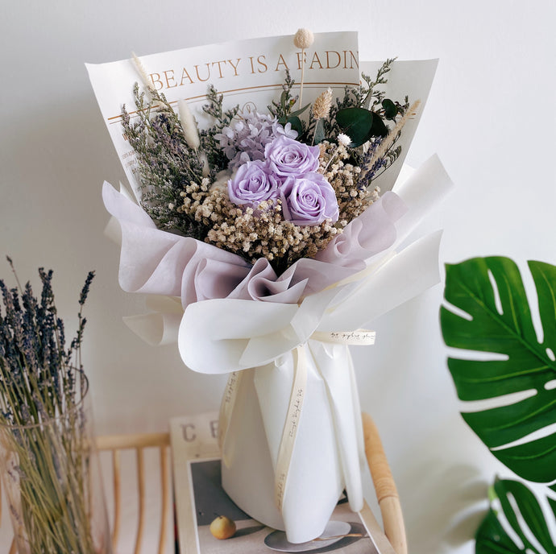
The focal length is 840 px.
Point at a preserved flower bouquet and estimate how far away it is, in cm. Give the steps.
Location: (275, 263)
Edges: (279, 38), (295, 541)
Size in the image = sqrt((295 - 279)^2 + (541 - 38)^2) = 503 px
Real size: about 47.0 cm
Depth = focal length * real size / size in the image = 840 * 47.0 / 503 = 78.5 cm
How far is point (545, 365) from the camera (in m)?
0.943
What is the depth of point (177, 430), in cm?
103.0
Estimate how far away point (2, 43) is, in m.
0.891
